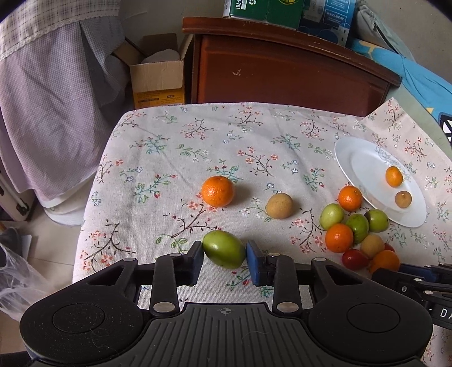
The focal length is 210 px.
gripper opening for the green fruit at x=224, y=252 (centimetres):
3.3
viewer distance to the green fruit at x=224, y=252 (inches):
5.4
